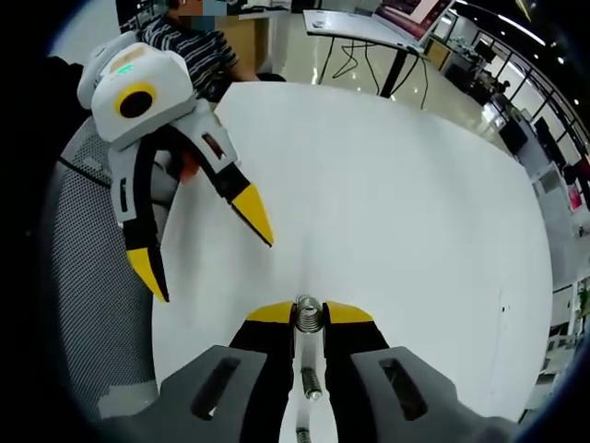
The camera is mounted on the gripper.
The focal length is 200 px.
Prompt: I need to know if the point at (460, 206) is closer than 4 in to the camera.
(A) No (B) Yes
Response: A

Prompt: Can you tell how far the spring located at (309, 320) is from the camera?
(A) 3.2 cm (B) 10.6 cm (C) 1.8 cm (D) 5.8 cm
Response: B

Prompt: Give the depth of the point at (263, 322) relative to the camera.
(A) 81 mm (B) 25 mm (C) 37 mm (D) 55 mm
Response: A

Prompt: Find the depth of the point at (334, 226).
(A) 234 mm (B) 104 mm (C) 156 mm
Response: A

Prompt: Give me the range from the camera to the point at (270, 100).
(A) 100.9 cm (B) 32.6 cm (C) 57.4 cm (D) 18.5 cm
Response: B

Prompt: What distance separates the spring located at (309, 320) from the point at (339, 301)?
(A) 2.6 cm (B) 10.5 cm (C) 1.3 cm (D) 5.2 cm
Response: B

